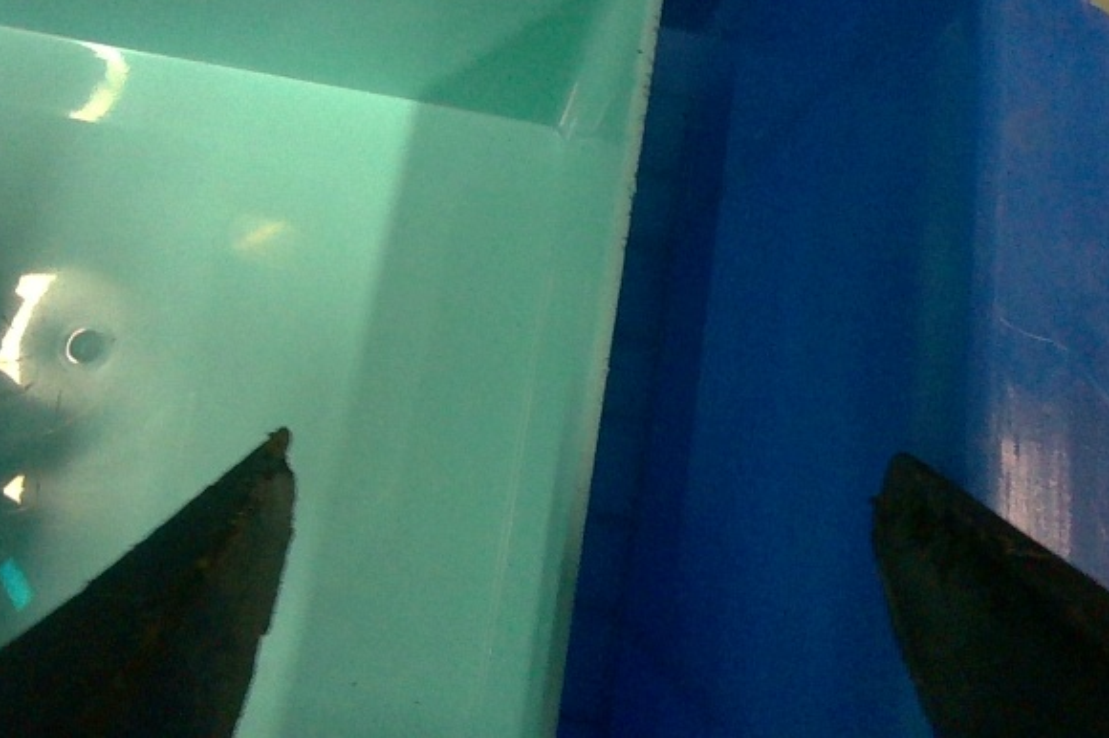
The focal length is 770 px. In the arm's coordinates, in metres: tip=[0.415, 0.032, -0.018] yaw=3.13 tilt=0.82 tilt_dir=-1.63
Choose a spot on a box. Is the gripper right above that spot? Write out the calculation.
Box: at (274, 109)
Where the gripper would land: (557, 480)
Error right in the image ≈ -0.082 m
Error up in the image ≈ 0.119 m
Image right, in the arm's axes = (cos(yaw), sin(yaw)) = (cos(3.13), sin(3.13)) = (-1.000, 0.012)
Image up, in the arm's axes = (-sin(yaw), cos(yaw)) = (-0.012, -1.000)
Move = error right × image right + error up × image up = -0.082 × (-1.000, 0.012) + 0.119 × (-0.012, -1.000) = (0.081, -0.120) m
Goal = tip + move = (0.415, 0.032) + (0.081, -0.120) = (0.496, -0.088) m
Length of the move = √(0.081² + (-0.120)²) = 0.145 m
Lined up (within 0.02 m)? 0.145 ≥ 0.02, so no
